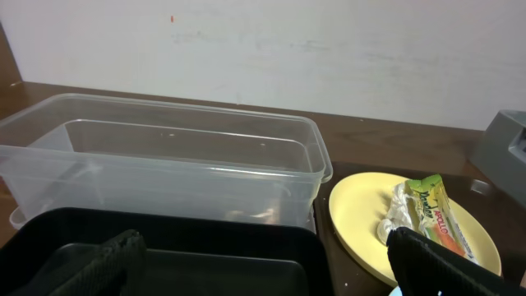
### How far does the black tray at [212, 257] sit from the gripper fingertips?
19.6 cm

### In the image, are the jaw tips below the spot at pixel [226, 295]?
no

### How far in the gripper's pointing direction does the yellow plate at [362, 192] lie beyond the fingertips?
23.7 cm

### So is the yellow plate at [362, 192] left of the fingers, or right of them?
right

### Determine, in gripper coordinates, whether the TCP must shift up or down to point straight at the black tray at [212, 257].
down

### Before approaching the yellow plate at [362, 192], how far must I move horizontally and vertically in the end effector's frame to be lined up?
right 13.7 cm / down 14.7 cm

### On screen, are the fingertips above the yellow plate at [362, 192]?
no

